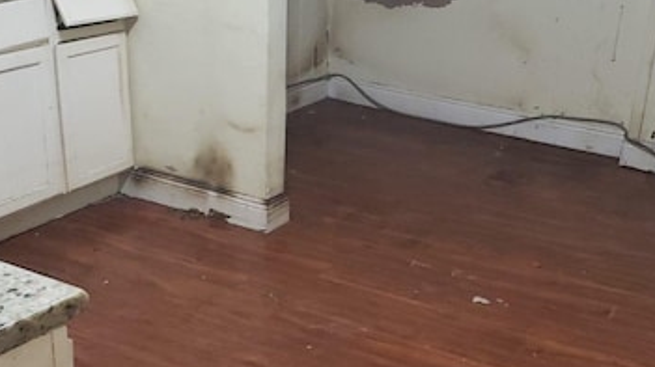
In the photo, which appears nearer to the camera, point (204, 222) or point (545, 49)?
point (204, 222)

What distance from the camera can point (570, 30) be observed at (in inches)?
169

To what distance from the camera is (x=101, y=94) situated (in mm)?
3392

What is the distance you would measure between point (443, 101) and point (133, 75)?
73.0 inches

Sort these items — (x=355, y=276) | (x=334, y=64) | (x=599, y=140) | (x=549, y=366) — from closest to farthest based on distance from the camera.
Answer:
(x=549, y=366) < (x=355, y=276) < (x=599, y=140) < (x=334, y=64)

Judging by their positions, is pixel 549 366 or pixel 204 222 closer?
pixel 549 366

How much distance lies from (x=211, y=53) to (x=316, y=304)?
1.03 m

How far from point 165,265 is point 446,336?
1012 mm

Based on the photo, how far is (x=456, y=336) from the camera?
272 centimetres

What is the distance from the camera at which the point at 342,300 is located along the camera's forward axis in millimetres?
2904

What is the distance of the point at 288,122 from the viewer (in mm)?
4704

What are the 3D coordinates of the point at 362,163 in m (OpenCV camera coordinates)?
(0.16, -0.09, 4.16)

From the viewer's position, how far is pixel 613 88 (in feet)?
13.9

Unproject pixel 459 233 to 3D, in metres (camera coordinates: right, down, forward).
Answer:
(0.51, 0.19, 3.44)

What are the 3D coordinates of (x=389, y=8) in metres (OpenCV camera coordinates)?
(0.33, -0.93, 4.83)

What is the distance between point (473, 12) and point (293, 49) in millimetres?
961

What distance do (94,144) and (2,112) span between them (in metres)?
0.43

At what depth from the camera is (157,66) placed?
136 inches

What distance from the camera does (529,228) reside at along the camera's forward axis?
351 centimetres

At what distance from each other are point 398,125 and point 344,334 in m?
2.17

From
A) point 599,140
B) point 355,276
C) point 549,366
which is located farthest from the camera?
point 599,140

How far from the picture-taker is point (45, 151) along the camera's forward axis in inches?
127

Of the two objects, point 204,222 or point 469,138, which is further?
point 469,138
